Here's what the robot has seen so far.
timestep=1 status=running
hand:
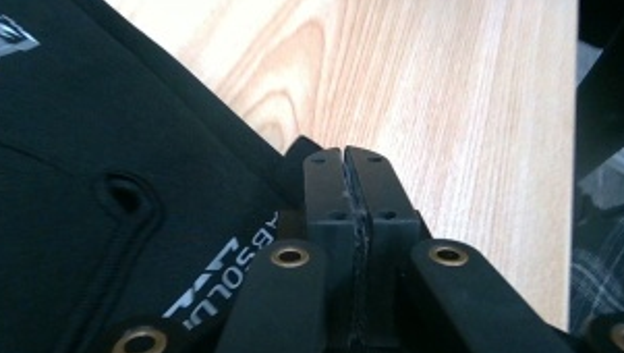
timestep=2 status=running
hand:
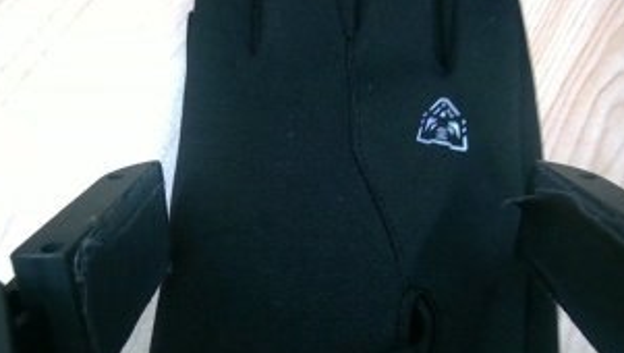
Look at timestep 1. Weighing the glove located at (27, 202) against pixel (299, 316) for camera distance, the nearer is pixel (299, 316).
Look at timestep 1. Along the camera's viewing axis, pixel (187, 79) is 0.14 meters out.
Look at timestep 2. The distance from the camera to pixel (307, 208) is 0.12 meters.
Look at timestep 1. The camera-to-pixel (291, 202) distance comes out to 0.13 meters.
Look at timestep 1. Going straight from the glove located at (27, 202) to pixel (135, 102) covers 0.04 meters.
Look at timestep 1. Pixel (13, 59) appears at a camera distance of 0.12 meters.
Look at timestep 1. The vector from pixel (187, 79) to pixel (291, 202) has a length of 0.05 meters.
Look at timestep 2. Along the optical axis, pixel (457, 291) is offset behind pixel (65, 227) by 0.04 meters.
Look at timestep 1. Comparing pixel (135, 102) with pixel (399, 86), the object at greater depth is pixel (399, 86).
